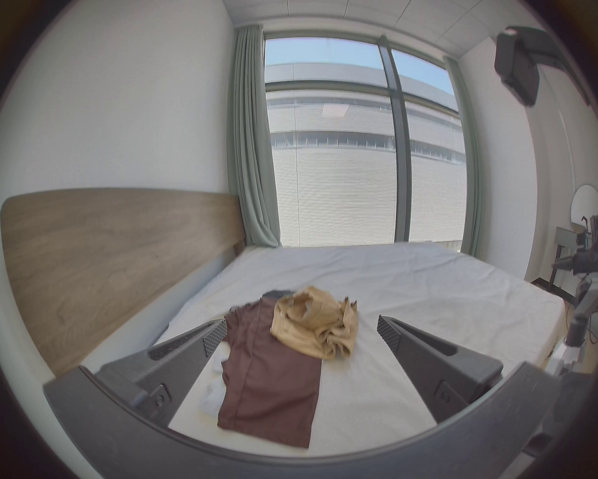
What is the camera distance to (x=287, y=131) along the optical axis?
1.35 meters

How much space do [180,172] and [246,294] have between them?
0.68 metres

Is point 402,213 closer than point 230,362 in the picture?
No

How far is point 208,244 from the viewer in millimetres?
850

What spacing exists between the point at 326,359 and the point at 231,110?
6.009ft

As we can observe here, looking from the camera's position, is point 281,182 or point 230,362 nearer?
point 230,362

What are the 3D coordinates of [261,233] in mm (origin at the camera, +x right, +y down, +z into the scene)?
(-317, -55, 1381)

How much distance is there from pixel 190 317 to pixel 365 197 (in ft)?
5.40

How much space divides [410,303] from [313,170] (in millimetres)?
1304

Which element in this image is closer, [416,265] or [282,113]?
[416,265]

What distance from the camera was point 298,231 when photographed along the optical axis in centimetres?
154.3

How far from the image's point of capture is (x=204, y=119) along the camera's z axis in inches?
32.85

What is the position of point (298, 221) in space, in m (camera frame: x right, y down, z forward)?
(-0.001, -0.173, 1.523)

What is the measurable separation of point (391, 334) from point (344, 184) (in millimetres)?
1568

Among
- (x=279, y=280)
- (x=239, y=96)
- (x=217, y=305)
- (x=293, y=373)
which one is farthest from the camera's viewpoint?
(x=239, y=96)

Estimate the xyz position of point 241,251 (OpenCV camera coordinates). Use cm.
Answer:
(-49.3, 10.4, 135.6)

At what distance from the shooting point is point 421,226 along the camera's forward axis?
4.853ft

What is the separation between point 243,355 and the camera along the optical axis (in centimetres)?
33.2

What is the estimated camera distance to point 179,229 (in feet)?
2.03

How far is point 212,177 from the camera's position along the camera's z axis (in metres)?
1.00

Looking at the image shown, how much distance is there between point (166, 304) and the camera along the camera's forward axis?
0.50 m

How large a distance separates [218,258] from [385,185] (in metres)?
1.66

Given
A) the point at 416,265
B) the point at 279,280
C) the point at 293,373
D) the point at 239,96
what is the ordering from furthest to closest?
the point at 239,96 > the point at 416,265 > the point at 279,280 > the point at 293,373
